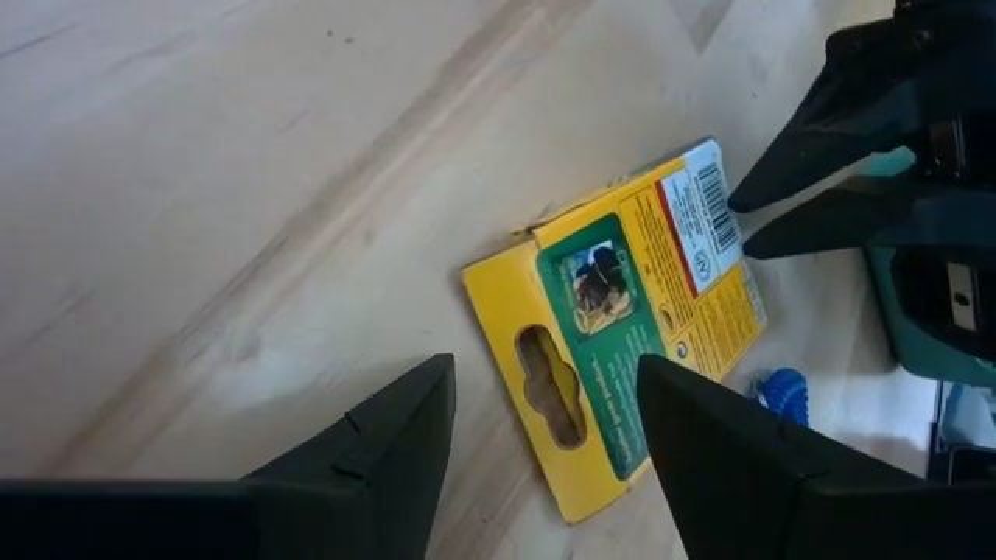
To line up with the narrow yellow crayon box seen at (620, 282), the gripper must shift right.
